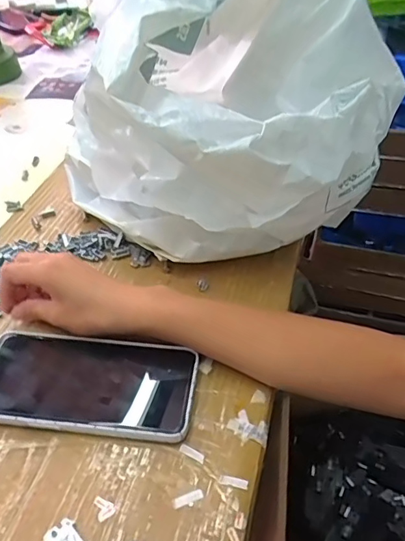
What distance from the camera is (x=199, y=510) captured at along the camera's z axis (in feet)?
1.035

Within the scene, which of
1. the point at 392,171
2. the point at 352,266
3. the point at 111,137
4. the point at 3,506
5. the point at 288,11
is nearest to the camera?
the point at 3,506

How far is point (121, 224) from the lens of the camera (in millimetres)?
466

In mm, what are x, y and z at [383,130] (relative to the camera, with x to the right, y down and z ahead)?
(185, -142, 497)

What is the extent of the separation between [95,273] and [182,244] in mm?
93

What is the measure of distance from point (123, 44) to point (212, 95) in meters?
0.282

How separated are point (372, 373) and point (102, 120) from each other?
0.312 m

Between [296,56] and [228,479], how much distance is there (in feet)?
1.416

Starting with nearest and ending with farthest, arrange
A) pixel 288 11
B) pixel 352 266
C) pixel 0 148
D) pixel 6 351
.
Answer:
pixel 6 351, pixel 288 11, pixel 0 148, pixel 352 266

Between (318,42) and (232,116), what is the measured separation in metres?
0.202

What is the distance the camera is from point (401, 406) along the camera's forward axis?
0.353 m

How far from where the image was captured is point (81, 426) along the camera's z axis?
349mm

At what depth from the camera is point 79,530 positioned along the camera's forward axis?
0.306m

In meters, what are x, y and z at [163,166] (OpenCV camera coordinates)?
(-0.034, -0.092, 0.431)

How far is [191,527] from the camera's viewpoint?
0.308m

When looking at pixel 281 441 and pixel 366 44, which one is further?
pixel 281 441

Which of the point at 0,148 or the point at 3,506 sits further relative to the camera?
the point at 0,148

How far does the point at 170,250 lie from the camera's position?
0.460 m

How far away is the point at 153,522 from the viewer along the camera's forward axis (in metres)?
0.310

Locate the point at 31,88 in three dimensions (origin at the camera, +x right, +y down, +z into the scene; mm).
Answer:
(-287, -305, 822)

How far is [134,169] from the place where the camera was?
0.439 meters

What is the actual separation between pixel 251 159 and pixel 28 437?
10.29 inches
